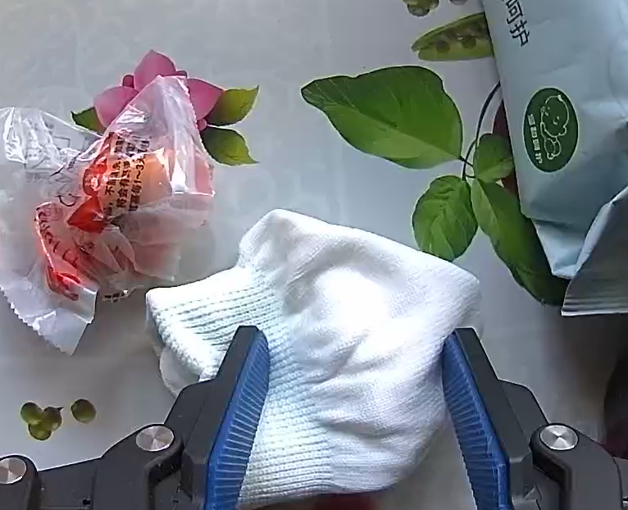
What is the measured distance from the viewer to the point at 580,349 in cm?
15.1

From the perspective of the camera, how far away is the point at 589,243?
11.7 cm

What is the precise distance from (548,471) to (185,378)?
0.087 m

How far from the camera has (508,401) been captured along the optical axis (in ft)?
0.294

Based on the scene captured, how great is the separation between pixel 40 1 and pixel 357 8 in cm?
11.6

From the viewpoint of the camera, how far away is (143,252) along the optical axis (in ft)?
0.413

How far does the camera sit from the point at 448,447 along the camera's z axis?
0.470 feet

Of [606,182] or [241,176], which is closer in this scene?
[606,182]

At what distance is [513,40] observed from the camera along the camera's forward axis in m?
0.138

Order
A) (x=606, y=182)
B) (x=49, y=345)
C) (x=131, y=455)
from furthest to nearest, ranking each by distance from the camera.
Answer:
1. (x=49, y=345)
2. (x=606, y=182)
3. (x=131, y=455)

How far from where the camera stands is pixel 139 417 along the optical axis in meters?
0.136

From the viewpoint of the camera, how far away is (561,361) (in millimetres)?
150

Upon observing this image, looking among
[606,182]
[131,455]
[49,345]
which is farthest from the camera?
[49,345]

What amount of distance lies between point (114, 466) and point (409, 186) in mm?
115

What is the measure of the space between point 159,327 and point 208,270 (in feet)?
0.086

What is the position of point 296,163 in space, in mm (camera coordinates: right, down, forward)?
(-5, -27, 149)

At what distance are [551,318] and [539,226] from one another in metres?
0.032

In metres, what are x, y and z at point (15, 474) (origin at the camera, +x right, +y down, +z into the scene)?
(-0.051, 0.038, 0.069)

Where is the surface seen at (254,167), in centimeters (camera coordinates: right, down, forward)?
(-1.8, -2.6, 14.8)

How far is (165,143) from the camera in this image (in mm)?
124

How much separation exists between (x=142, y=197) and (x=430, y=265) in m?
0.074

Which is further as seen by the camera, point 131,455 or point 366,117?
point 366,117

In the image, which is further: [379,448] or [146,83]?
[146,83]
